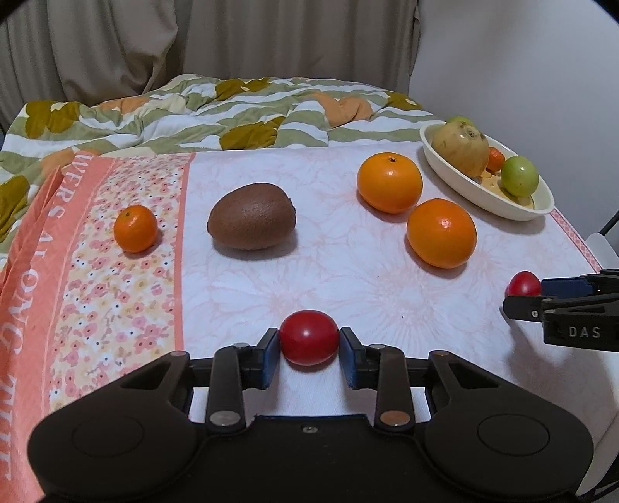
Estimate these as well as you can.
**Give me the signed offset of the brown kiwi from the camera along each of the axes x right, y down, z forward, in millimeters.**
(-36, -36, 189)

